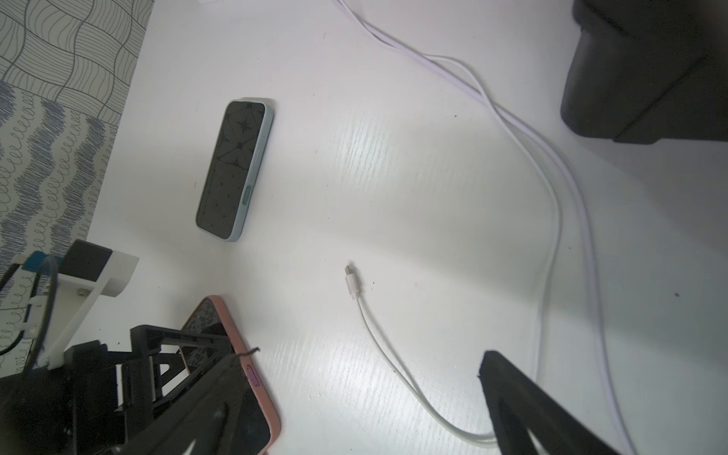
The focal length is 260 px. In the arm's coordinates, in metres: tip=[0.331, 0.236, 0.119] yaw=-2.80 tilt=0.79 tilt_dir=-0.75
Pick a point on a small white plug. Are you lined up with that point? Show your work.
Small white plug: at (352, 285)
Where the gripper would land, going straight down: (421, 329)
Error right in the picture ≈ -0.054 m
Error up in the picture ≈ 0.029 m
Picture right, in the arm's axes = (cos(yaw), sin(yaw)) = (cos(-2.80), sin(-2.80)) = (-0.942, -0.335)
Picture up, in the arm's axes = (-sin(yaw), cos(yaw)) = (0.335, -0.942)
Move = error right * picture right + error up * picture up = -0.054 * (-0.942, -0.335) + 0.029 * (0.335, -0.942) = (0.061, -0.009) m
Goal = tip + move = (0.331, 0.236) + (0.061, -0.009) = (0.392, 0.227) m
Distance to move = sqrt(0.061^2 + (-0.009)^2) = 0.062 m
Lined up (within 0.02 m)? 0.062 >= 0.02, so no
